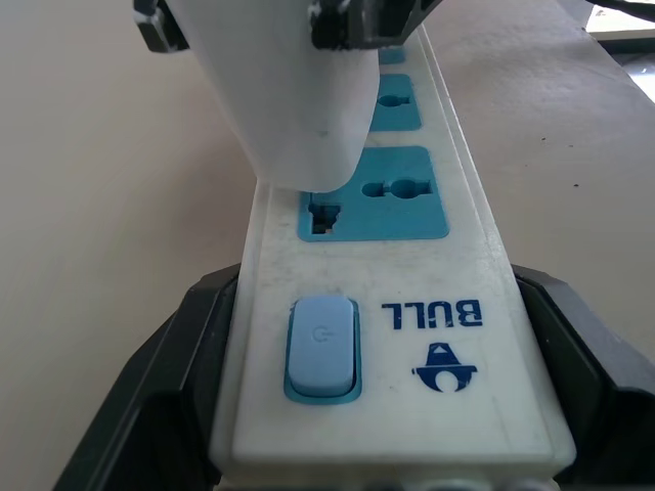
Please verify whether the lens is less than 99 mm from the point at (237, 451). yes
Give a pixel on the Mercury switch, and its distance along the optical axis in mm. I can't tell, because I don't see any Mercury switch.
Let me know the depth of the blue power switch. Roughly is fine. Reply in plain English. Seen from the camera, the blue power switch lies at a depth of 68 mm.
